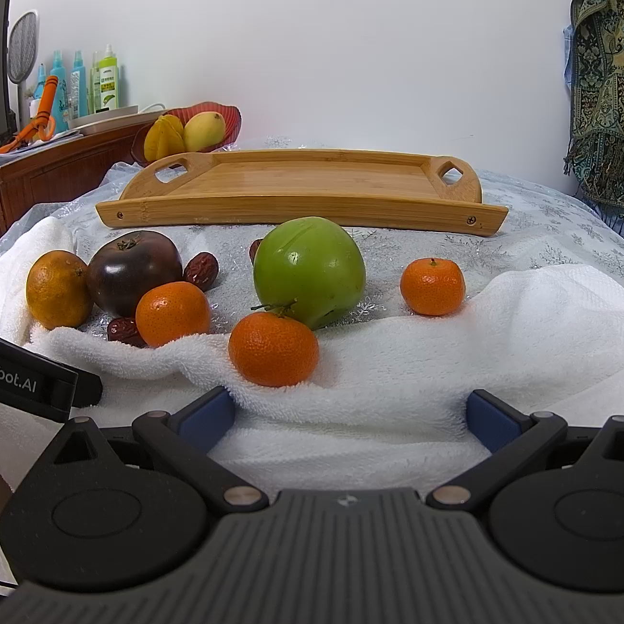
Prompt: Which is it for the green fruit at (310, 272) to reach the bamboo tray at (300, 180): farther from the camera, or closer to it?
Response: Farther.

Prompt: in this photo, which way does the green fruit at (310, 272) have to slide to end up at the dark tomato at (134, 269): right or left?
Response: Left.

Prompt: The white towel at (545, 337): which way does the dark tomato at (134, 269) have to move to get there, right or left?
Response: Right.

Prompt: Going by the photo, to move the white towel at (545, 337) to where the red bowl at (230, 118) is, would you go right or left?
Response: Left.

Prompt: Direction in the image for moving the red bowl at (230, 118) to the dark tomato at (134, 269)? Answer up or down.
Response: Down.

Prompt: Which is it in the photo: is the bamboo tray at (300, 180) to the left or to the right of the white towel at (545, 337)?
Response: Left.

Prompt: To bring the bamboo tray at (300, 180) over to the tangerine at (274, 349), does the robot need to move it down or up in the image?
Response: Down.

